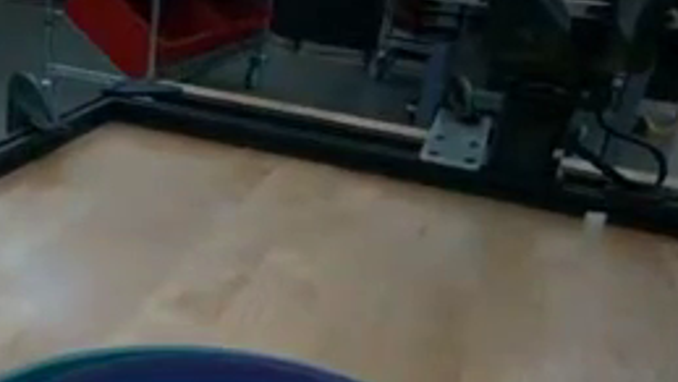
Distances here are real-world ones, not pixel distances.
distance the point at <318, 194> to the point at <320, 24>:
3.85 metres
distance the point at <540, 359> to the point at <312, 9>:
4.04 metres
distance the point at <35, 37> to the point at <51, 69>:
1.25 metres
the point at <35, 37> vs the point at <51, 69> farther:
the point at <35, 37>
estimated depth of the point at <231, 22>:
3.71 metres
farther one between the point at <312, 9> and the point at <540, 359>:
the point at <312, 9>
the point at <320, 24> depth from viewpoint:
4.43 metres
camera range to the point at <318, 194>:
0.67 metres
